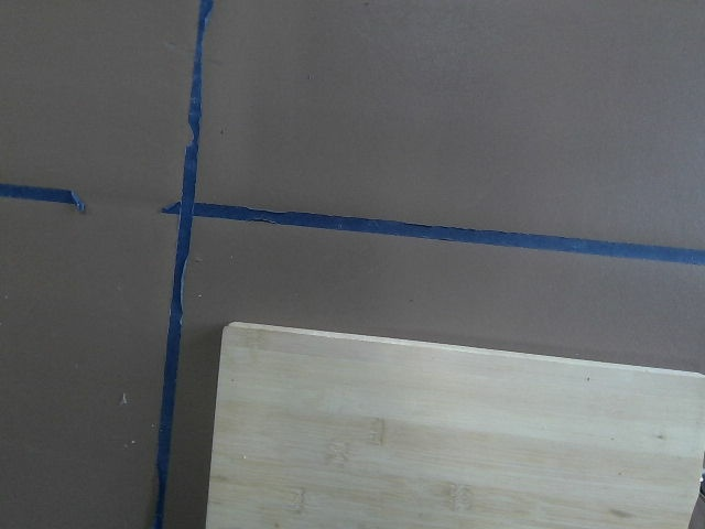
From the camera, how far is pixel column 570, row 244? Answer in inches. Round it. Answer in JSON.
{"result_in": 14}
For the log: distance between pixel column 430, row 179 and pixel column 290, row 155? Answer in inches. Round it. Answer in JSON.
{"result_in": 4}
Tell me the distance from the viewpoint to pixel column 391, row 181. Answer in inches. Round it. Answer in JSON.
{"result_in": 14}
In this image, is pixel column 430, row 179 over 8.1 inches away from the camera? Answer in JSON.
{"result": true}
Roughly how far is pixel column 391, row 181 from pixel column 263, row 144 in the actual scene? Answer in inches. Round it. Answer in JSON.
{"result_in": 4}
